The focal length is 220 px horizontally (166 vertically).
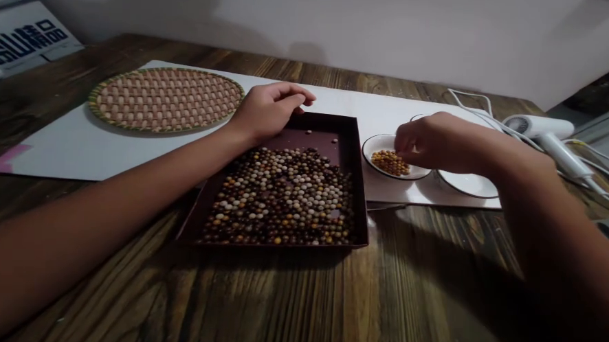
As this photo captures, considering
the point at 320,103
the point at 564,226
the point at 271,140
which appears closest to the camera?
the point at 564,226

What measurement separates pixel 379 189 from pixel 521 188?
173mm

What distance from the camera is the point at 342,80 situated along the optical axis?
0.515m

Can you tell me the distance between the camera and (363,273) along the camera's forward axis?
0.862 ft

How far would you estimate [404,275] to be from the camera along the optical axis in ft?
0.856

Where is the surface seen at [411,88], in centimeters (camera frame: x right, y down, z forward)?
(29.6, -30.4, 52.4)

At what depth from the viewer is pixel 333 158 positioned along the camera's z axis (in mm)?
338

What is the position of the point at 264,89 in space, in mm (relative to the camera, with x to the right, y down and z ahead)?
(-48, -129, 253)

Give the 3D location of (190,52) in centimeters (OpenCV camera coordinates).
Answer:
(-27.5, -38.3, 52.6)

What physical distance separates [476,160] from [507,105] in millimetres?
609

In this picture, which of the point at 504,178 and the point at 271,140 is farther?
the point at 271,140

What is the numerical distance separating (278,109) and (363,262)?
0.256m

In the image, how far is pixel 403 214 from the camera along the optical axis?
30.5 cm

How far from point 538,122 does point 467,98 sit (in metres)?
0.212

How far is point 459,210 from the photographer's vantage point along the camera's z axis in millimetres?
313

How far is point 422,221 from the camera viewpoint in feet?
0.982

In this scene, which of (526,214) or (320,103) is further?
(320,103)

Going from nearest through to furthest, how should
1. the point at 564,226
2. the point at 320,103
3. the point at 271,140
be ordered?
the point at 564,226
the point at 271,140
the point at 320,103

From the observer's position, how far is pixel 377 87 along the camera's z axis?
1.674ft

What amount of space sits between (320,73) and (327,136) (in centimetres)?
30.1

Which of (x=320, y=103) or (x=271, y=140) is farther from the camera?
(x=320, y=103)

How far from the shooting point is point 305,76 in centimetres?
51.4

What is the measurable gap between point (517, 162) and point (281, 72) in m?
0.540
